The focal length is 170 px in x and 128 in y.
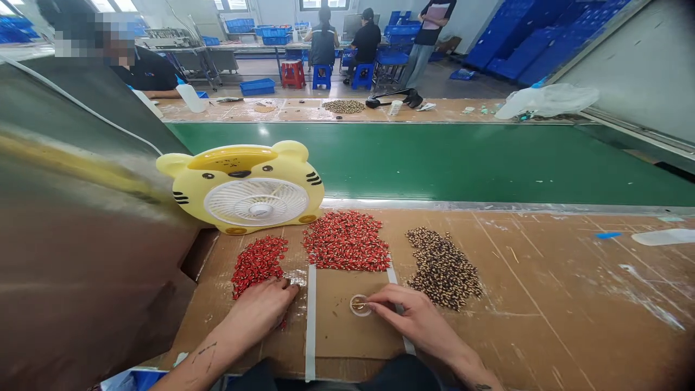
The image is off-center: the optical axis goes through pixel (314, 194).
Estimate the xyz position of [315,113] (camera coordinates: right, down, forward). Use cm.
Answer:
(0.4, -56.7, 90.1)

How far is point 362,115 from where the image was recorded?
87.9 centimetres

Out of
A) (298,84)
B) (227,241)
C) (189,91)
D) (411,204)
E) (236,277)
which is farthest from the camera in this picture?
(298,84)

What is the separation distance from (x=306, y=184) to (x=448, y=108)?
1.14 meters

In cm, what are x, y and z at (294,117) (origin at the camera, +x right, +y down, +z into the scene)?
(-10.2, -52.8, 88.6)

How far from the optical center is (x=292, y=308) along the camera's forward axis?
1.075ft

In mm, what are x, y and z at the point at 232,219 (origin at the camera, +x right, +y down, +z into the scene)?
(-166, 67, 344)

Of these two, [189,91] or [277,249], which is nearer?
[277,249]

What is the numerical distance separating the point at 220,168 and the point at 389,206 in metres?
0.43

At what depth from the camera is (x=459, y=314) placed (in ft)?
1.05

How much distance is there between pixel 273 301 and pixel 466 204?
575mm

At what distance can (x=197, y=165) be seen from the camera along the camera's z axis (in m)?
0.22

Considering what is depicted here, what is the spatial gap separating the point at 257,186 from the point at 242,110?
0.90 m

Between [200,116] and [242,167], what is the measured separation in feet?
3.21

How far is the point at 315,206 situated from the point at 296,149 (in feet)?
0.57

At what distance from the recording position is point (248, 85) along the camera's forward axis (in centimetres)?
273.2

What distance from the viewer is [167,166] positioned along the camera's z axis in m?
0.23

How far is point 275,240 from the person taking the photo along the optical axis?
412mm

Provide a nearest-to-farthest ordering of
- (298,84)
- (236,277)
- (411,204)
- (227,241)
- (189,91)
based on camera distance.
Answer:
(236,277) → (227,241) → (411,204) → (189,91) → (298,84)

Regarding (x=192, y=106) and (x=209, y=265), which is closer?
(x=209, y=265)

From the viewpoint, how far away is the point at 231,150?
21.8 cm

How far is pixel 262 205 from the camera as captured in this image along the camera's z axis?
30.7 cm

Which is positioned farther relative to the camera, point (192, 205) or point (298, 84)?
point (298, 84)
